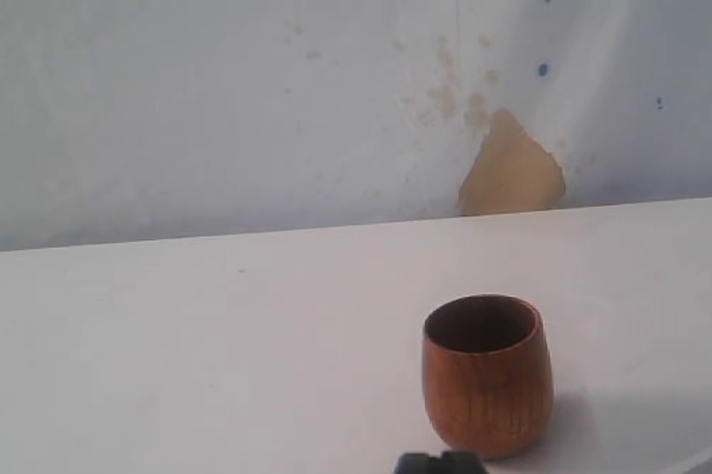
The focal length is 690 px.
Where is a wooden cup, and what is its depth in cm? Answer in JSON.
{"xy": [486, 372], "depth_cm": 35.9}
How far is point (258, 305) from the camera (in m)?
0.607
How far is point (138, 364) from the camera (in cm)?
54.3
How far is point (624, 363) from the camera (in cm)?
46.5
